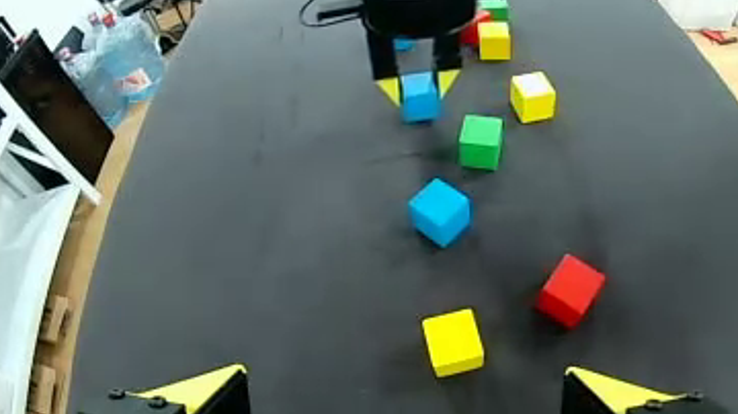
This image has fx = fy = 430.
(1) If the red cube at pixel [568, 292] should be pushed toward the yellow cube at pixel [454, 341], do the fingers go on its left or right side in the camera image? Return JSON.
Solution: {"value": "right"}
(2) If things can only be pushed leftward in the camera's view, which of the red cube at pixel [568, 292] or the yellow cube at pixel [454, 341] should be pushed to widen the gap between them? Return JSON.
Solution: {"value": "the yellow cube"}
